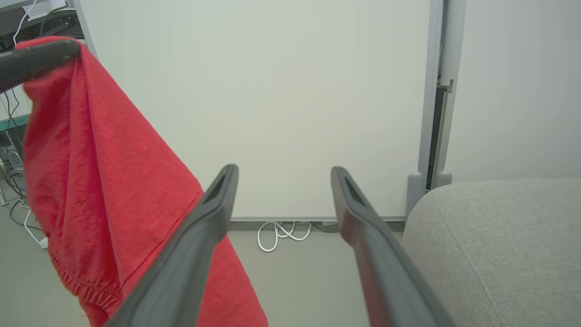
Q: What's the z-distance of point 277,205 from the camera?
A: 0.83 metres.
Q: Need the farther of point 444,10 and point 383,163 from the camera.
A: Point 383,163.
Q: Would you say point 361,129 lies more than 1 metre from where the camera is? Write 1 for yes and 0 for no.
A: 0
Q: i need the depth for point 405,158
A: 0.70 metres.
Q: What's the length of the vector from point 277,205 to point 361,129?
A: 0.38 metres.
